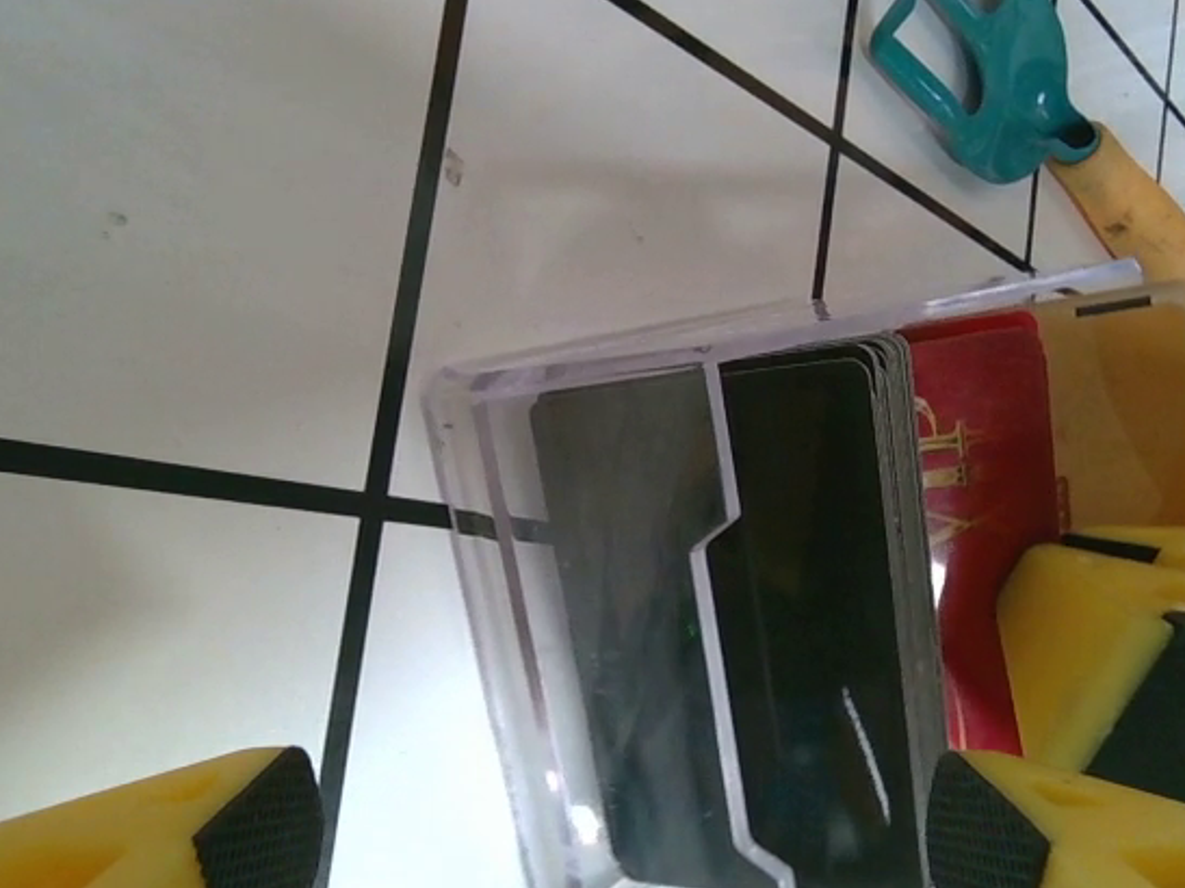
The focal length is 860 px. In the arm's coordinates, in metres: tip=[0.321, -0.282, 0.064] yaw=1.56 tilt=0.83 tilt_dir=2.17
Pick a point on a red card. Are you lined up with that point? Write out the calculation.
Red card: pixel (978, 373)
Spot straight below the gripper: (391, 687)
Gap right in the picture ~ 0.072 m
Gap up in the picture ~ 0.050 m
Picture right, in the arm's axes = (cos(yaw), sin(yaw)) = (cos(1.56), sin(1.56)) = (0.011, 1.000)
Picture up, in the arm's axes = (-sin(yaw), cos(yaw)) = (-1.000, 0.011)
Move = gap right * picture right + gap up * picture up = 0.072 * (0.011, 1.000) + 0.050 * (-1.000, 0.011) = (-0.049, 0.073) m
Target = tip + move = (0.321, -0.282) + (-0.049, 0.073) = (0.272, -0.209) m
Length of the move = sqrt((-0.049)**2 + 0.073**2) = 0.088 m
Lined up (within 0.02 m)? 0.088 >= 0.02, so no
